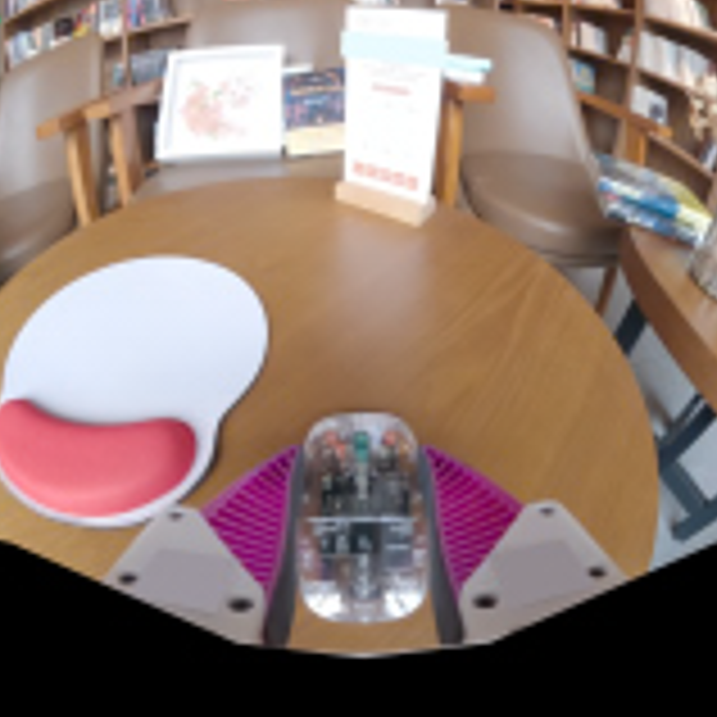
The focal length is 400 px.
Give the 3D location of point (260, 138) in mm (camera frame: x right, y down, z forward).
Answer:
(-225, -488, 778)

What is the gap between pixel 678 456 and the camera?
0.390 meters

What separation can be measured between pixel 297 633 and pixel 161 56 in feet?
6.934

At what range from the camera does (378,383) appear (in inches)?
10.00

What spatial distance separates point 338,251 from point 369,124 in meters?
0.143

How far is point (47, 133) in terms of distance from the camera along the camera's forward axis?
0.465 m

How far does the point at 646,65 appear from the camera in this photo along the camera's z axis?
128.6 centimetres

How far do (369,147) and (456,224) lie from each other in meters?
0.123

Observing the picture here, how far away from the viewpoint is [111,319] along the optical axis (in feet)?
0.909

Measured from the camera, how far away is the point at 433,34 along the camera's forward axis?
0.835ft

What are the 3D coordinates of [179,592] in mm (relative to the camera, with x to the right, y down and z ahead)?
(-39, 54, 70)

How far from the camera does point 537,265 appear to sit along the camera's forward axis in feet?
1.149

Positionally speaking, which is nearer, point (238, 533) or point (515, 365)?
point (238, 533)

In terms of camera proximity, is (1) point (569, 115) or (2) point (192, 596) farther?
(1) point (569, 115)

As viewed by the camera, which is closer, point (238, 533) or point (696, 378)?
point (238, 533)

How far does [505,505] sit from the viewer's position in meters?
0.108

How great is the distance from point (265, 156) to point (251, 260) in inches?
22.65

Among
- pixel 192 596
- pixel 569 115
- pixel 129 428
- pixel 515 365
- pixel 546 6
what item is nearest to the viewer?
pixel 192 596

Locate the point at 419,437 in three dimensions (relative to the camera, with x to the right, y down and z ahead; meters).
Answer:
(0.035, 0.047, 0.228)

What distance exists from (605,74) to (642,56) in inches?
26.31

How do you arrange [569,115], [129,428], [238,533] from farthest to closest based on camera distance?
[569,115] → [129,428] → [238,533]

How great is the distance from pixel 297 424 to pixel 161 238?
0.266 metres

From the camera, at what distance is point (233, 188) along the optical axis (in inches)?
17.49
